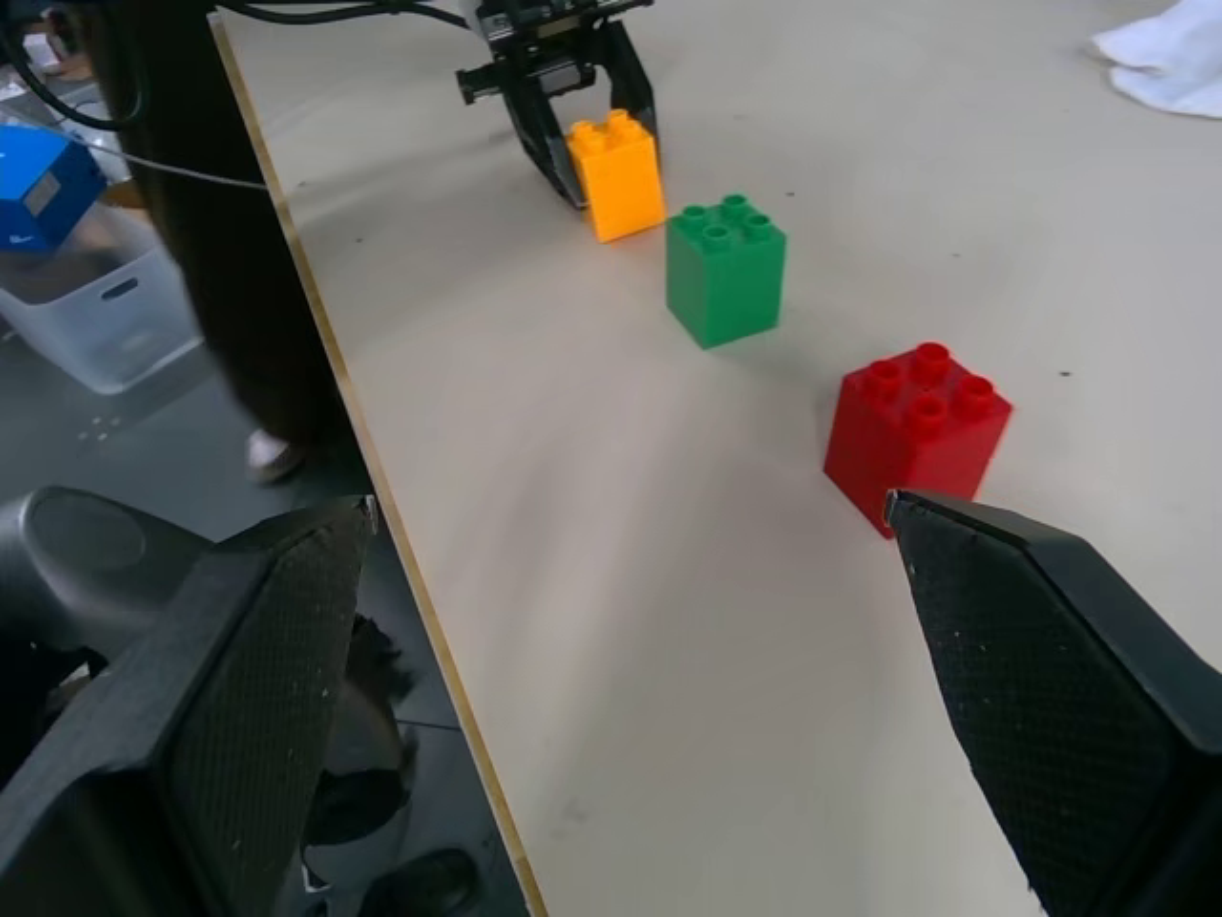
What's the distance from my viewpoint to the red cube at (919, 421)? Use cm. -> 18.5 centimeters
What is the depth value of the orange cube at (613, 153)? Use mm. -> 305 millimeters
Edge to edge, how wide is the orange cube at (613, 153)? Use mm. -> 33 millimeters
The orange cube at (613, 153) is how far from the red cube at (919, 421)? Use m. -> 0.180 meters
